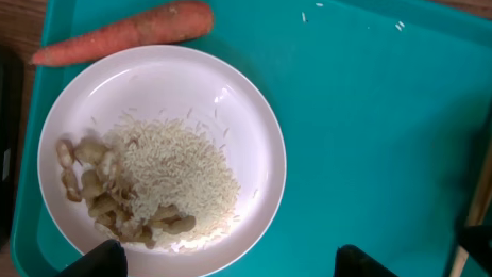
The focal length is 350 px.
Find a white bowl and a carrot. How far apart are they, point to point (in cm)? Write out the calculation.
White bowl: at (151, 78), depth ~ 25.9 cm
Carrot: at (180, 21), depth ~ 23.5 cm
Offset across the image ~ 4.3 cm
Depth offset = 25.9 - 23.5 = 2.4 cm
Distance = sqrt(offset across the image**2 + depth offset**2) = sqrt(4.3**2 + 2.4**2) = 4.9 cm
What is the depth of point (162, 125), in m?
0.27
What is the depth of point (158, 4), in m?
0.26
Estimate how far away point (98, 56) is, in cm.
23.9
